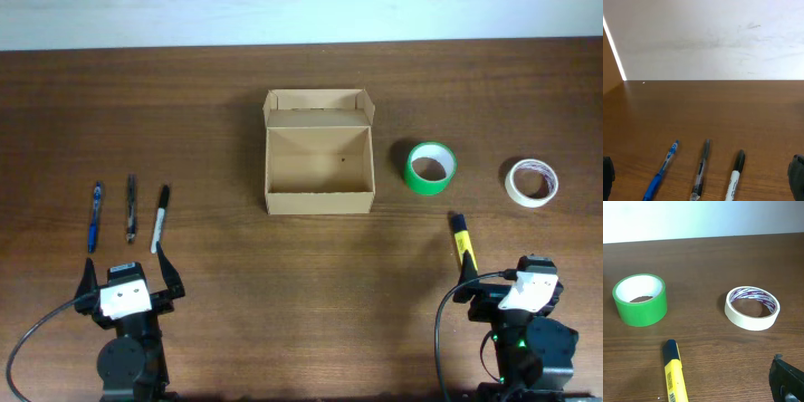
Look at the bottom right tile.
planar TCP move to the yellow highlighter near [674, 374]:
Left: 0.9 cm; down: 10.5 cm.
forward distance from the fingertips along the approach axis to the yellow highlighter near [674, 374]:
9.5 cm.
